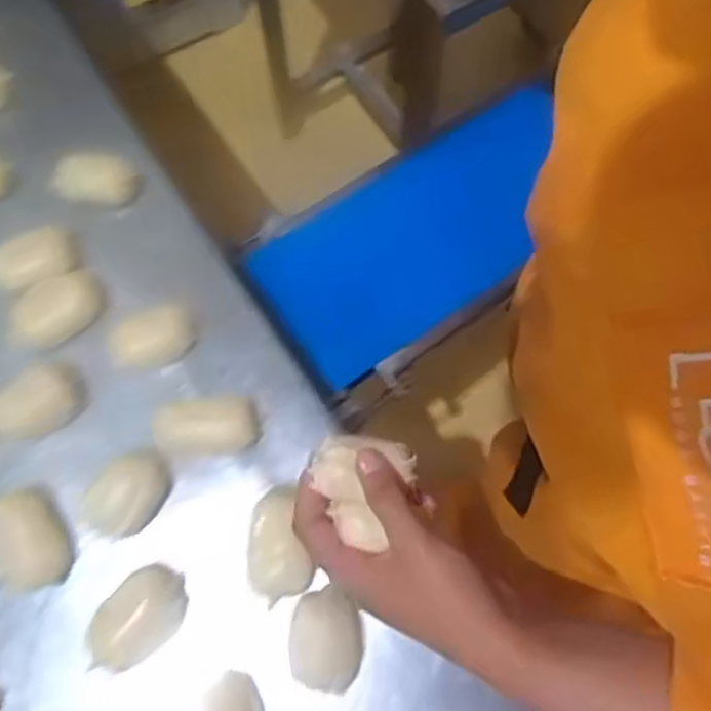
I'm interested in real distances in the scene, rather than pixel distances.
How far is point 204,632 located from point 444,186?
1.504 ft

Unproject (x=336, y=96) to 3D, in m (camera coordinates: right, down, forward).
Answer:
(-0.045, -0.602, 1.672)

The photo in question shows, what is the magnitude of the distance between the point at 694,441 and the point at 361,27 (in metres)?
1.813

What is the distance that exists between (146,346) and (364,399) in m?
0.198

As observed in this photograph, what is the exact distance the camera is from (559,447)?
0.310m

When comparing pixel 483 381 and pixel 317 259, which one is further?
pixel 483 381

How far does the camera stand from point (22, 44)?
0.686 meters

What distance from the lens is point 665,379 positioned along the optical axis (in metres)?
0.239

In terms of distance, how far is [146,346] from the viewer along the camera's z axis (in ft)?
1.827

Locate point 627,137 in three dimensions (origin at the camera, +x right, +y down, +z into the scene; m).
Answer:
(0.099, -0.079, 0.257)

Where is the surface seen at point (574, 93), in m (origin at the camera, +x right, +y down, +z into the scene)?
(0.093, -0.111, 0.300)

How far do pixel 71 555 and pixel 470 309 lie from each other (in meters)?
0.374

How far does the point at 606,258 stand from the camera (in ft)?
0.869

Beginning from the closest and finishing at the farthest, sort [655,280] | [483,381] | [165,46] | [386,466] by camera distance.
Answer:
[655,280]
[386,466]
[483,381]
[165,46]

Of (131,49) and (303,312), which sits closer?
(303,312)

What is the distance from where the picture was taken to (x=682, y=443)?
0.237 meters

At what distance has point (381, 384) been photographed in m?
0.675

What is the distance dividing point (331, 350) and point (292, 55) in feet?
4.343

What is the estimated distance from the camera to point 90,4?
155.7 centimetres

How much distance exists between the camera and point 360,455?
429 millimetres

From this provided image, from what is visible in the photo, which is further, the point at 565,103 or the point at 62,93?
the point at 62,93

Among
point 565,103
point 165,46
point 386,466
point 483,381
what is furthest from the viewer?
point 165,46

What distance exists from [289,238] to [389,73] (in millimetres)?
1026
